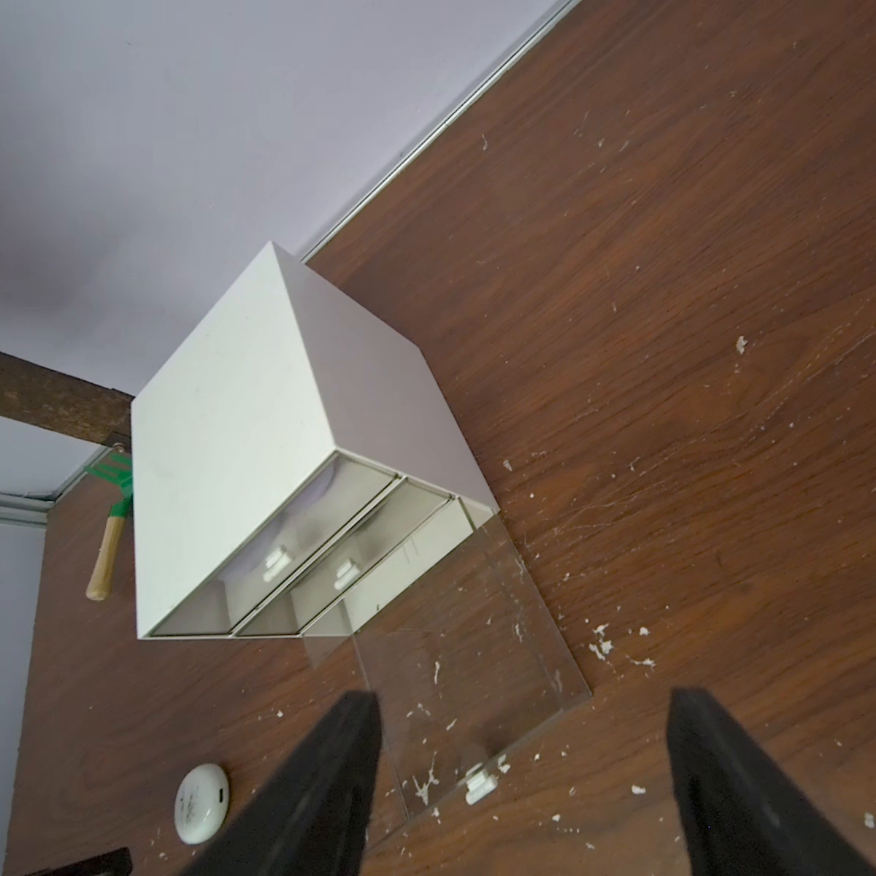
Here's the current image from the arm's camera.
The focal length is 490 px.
TCP lateral offset to the drawer at (341,567): 10.0 cm left
the drawer at (341,567) z-depth: 29.7 cm
